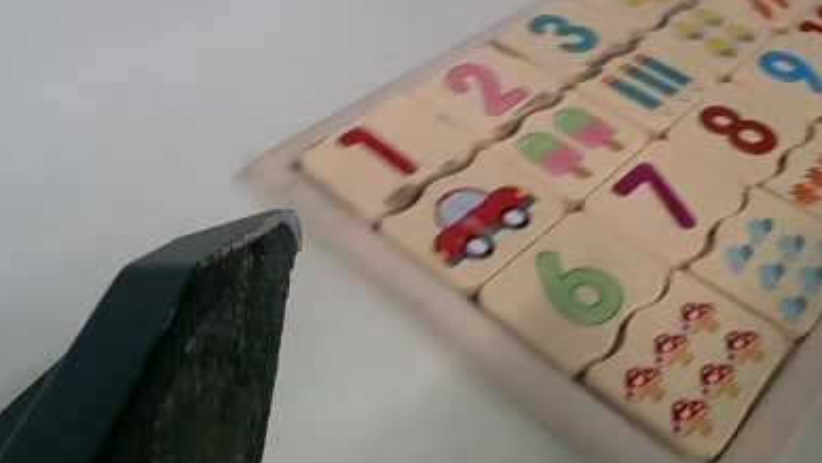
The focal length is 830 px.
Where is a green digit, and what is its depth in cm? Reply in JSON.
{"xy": [592, 313], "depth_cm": 17.1}
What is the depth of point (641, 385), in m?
0.160
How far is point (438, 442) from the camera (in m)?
0.149
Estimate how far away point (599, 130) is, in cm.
21.4
